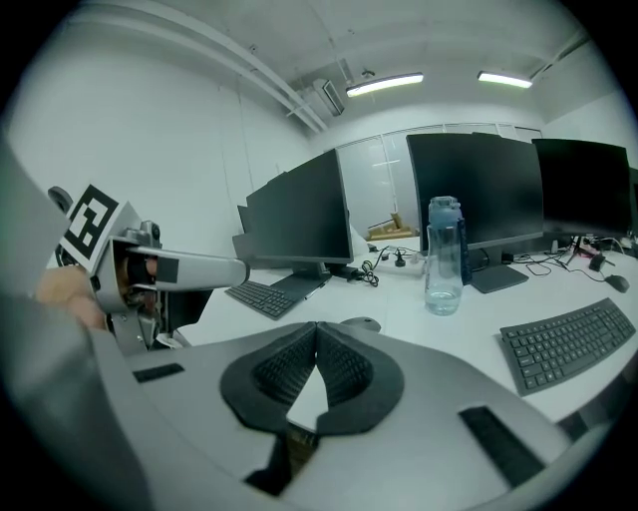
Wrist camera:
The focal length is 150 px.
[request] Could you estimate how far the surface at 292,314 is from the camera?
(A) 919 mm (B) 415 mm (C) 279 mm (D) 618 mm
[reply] (B) 415 mm
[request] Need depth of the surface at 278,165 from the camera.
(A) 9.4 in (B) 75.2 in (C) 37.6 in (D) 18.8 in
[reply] (B) 75.2 in
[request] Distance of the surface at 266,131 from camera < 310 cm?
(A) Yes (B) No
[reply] (A) Yes
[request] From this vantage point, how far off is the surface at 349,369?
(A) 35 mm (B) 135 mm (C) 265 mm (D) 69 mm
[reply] (D) 69 mm
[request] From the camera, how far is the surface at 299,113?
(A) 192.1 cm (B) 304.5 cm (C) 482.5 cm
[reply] (A) 192.1 cm
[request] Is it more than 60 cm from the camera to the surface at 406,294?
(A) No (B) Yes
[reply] (A) No
